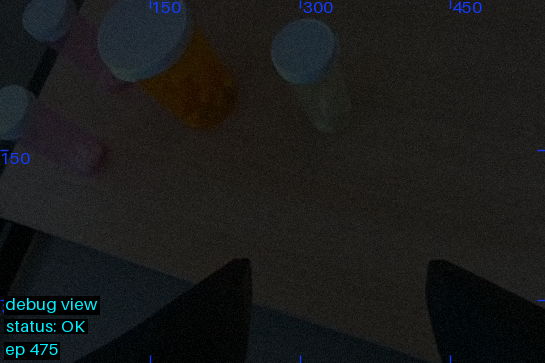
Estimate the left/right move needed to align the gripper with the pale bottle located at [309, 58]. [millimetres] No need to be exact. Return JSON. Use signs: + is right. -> {"right_mm": -6}
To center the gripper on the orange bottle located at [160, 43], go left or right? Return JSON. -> {"answer": "left"}
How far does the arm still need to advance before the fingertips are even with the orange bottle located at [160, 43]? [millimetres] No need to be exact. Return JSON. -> {"answer_mm": 111}
